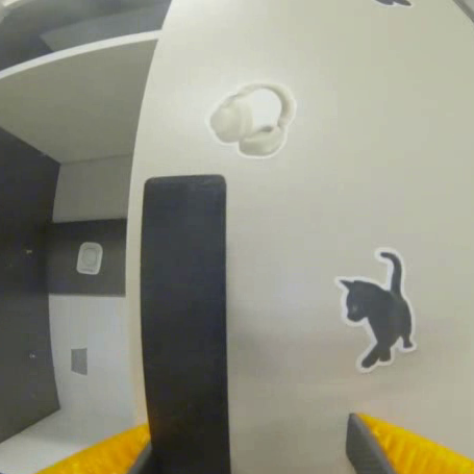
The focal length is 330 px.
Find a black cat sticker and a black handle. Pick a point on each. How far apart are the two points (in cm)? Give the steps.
Black cat sticker: at (376, 307), depth ≈ 13.5 cm
Black handle: at (182, 252), depth ≈ 10.4 cm
Gap in the image plane ≈ 7.9 cm
Depth gap = 13.5 - 10.4 = 3.1 cm
Straight-line distance = √(gap in the image plane² + depth gap²) = √(7.9² + 3.1²) = 8.5 cm
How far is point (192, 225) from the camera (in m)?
0.104
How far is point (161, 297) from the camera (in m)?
0.104
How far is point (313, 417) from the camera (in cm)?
13.5
